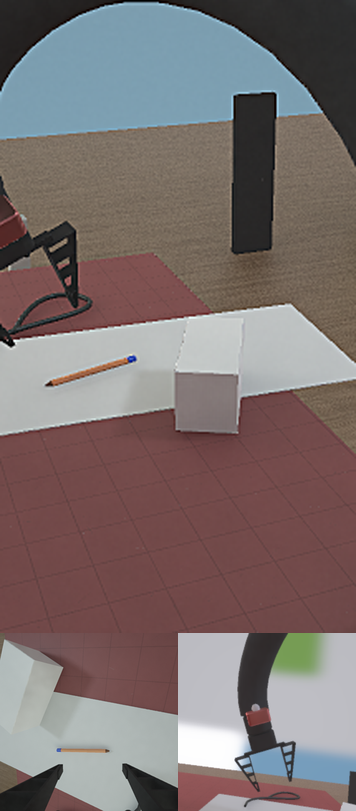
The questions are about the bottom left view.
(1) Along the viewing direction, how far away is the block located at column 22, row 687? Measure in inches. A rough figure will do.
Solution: 8 inches
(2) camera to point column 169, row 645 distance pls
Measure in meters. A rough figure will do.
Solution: 0.17 meters
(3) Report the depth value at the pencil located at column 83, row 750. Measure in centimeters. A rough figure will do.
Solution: 25 centimeters
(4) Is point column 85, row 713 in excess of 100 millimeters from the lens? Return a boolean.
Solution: true
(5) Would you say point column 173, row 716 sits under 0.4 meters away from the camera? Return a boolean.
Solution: true
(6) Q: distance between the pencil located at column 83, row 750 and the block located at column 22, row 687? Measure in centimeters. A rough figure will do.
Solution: 14 centimeters
